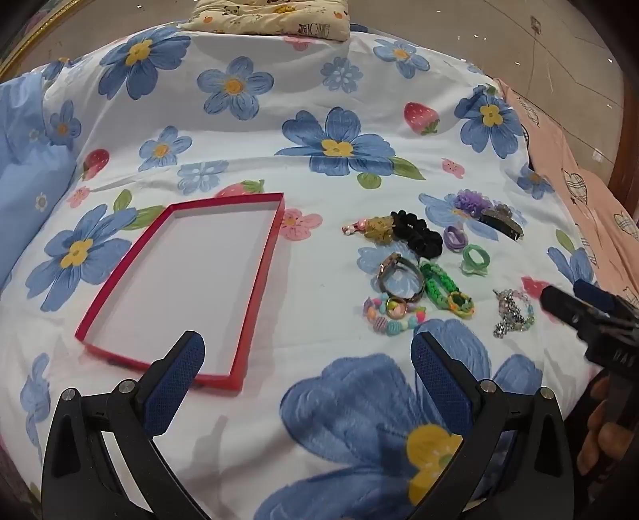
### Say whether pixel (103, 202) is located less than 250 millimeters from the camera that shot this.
No.

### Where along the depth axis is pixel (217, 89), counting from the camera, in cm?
~44.5 centimeters.

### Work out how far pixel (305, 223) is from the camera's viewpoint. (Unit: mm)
~351 millimeters.

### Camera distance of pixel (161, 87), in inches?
~15.8 inches.

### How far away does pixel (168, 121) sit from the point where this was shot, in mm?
~462 millimeters.

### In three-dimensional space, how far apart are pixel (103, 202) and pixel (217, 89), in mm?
~372 millimeters.

